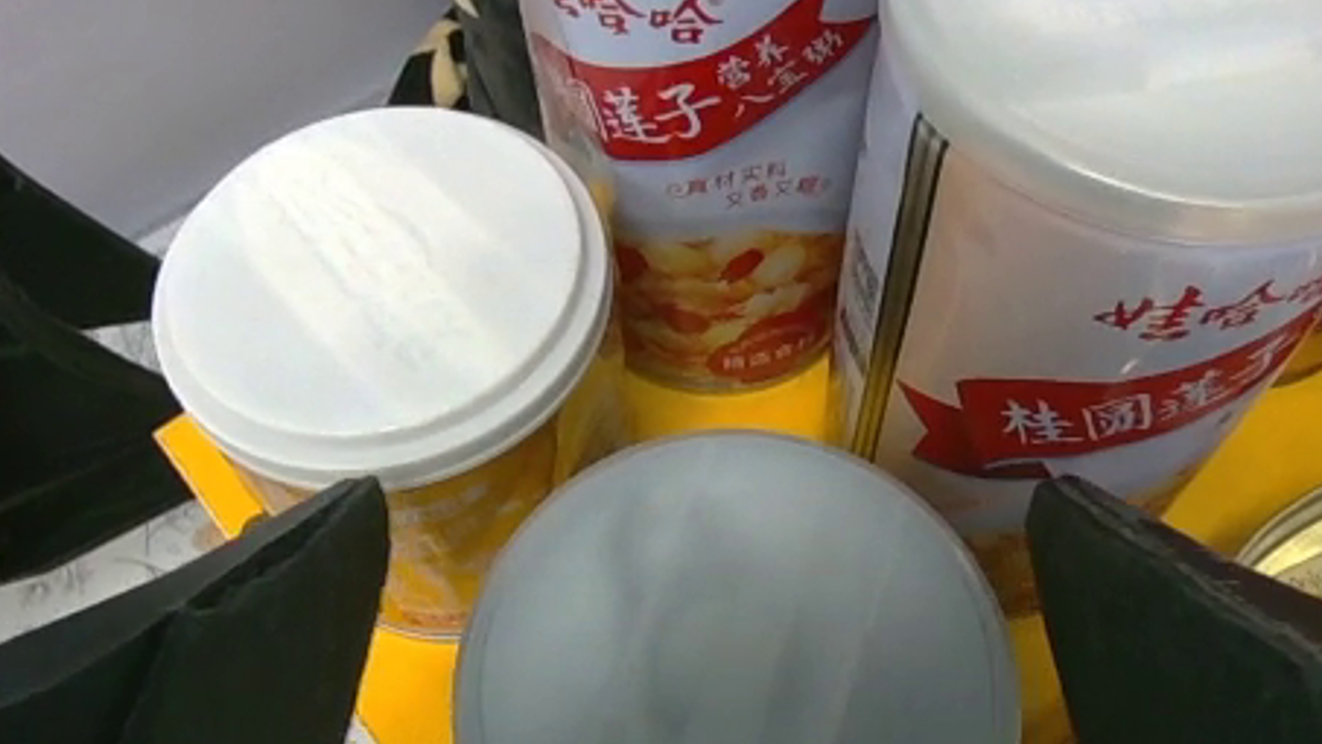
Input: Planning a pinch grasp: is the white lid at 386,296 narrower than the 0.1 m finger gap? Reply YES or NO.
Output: YES.
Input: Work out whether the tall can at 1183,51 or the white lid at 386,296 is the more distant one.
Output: white lid
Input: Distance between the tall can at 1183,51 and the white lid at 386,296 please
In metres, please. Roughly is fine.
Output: 0.11
